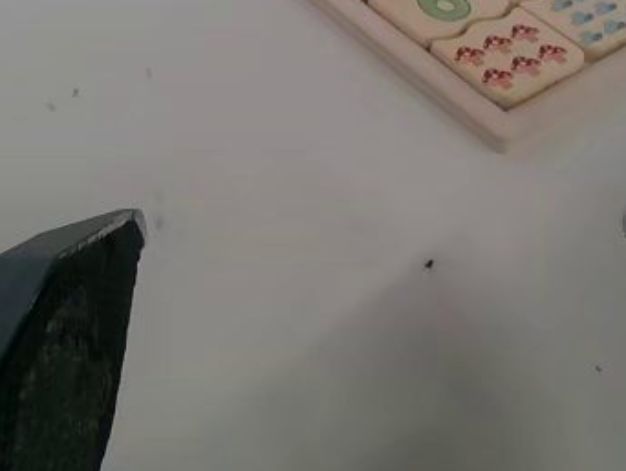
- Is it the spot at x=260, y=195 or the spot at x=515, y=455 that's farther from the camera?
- The spot at x=260, y=195 is further.
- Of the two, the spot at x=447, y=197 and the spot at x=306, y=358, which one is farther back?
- The spot at x=447, y=197 is deeper.
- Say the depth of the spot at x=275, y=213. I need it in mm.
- The spot at x=275, y=213 sits about 149 mm away.
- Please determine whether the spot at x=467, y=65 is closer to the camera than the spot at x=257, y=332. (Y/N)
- N
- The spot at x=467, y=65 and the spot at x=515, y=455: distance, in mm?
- Best guess: 100 mm.
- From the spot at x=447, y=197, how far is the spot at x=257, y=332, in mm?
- About 54 mm.
